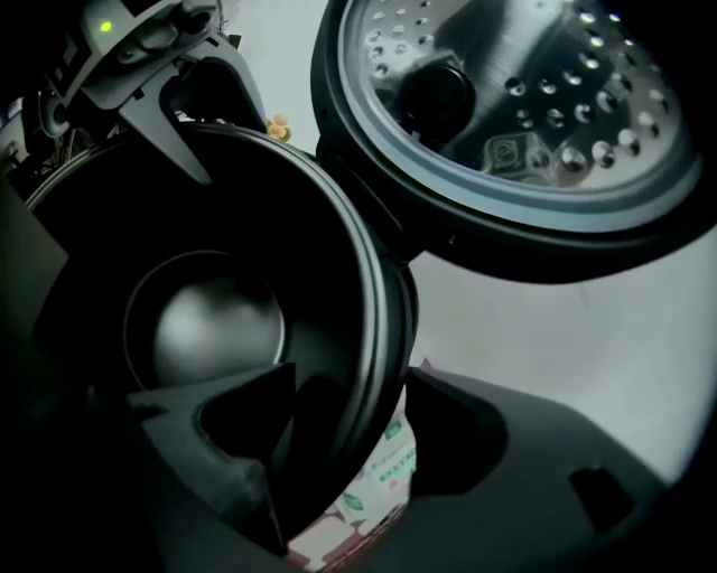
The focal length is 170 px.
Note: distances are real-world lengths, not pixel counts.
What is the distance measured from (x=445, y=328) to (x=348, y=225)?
292 millimetres

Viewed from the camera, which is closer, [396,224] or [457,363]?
[396,224]

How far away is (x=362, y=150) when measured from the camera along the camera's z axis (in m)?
0.095

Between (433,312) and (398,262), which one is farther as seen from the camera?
(433,312)

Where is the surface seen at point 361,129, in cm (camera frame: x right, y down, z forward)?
(0.7, -10.8, 9.2)

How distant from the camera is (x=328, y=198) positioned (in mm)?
88

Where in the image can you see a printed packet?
(382, 470)

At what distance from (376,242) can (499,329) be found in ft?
0.858

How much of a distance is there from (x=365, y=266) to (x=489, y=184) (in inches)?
2.96

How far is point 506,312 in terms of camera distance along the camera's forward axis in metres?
0.200

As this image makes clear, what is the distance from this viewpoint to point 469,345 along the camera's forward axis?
25.8cm

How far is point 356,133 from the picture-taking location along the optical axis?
9.3cm

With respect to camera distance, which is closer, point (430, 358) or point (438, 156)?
point (438, 156)

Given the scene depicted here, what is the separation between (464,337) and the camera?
0.863 ft

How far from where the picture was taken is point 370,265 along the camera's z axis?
0.077m

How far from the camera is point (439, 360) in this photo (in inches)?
12.38

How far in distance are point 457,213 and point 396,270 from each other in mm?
51

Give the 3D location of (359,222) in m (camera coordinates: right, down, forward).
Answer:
(0.004, -0.033, 0.085)
